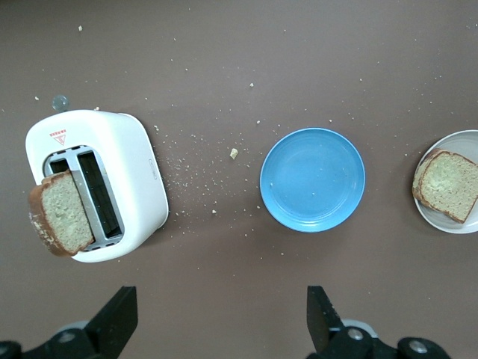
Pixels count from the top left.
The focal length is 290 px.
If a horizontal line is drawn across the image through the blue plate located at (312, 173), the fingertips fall below it.
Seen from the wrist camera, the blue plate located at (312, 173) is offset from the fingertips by 6 inches right.
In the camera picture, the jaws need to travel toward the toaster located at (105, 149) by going up.
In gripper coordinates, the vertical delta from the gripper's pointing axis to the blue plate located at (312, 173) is 2 inches up.
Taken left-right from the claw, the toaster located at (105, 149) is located 7 inches left.
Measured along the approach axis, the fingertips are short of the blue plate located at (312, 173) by 16 inches.
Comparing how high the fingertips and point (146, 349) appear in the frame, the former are higher.
